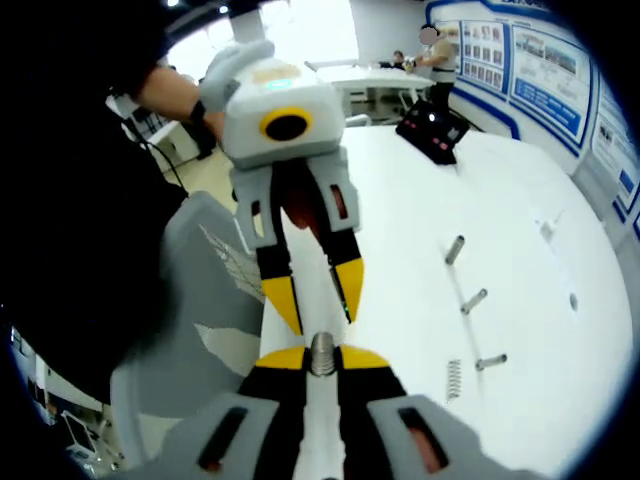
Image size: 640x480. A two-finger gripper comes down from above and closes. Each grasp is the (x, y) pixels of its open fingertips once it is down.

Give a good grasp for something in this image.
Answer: [[444, 245], [464, 258]]

